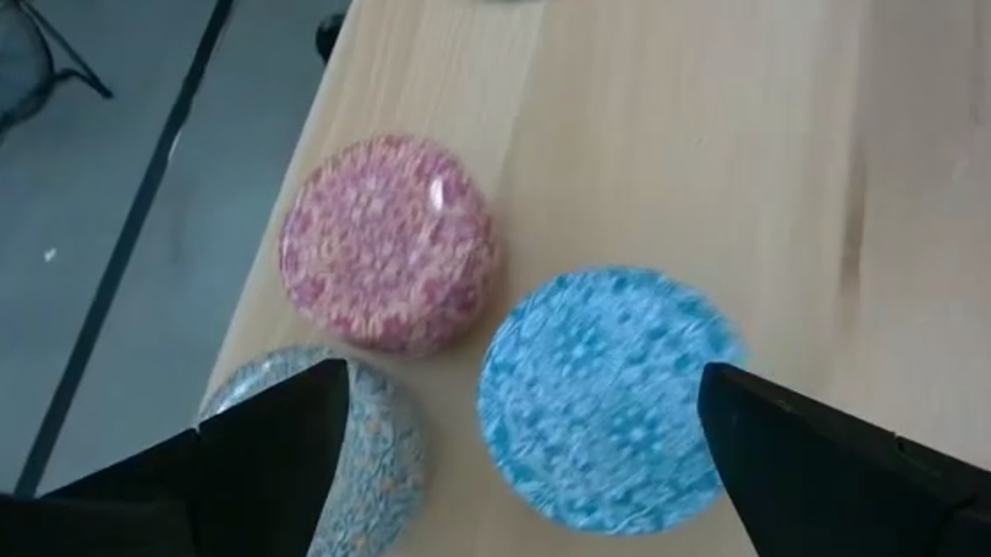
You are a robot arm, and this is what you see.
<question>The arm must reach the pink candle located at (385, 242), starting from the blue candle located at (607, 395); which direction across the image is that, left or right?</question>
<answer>left</answer>
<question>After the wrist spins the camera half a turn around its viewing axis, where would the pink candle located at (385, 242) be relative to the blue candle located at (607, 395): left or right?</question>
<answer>right</answer>
